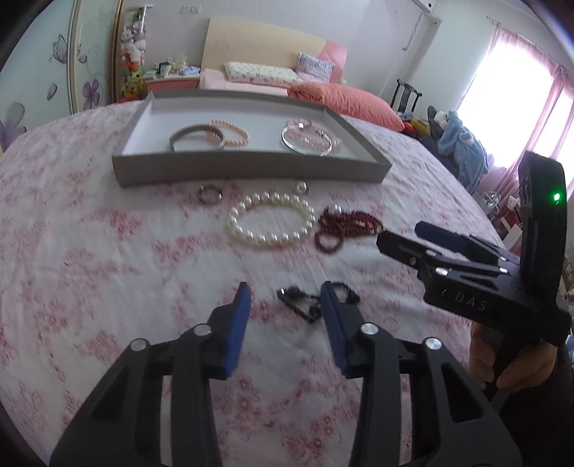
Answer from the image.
Determine whether the floral cloth at pixel 107,251 is positioned at a distance of less than 81 millimetres from the camera.

Nope.

Determine whether point 390,352 is positioned at a distance of less than 30 millimetres from the camera.

Nope.

Determine whether point 433,102 is positioned at a distance of less than 1000 millimetres from the camera.

Nope.

Determine whether point 376,247 is positioned at a distance of less than 400 millimetres from the camera.

Yep.

Determine whether point 253,327 is positioned at a distance of less than 300 millimetres from the camera.

Yep.

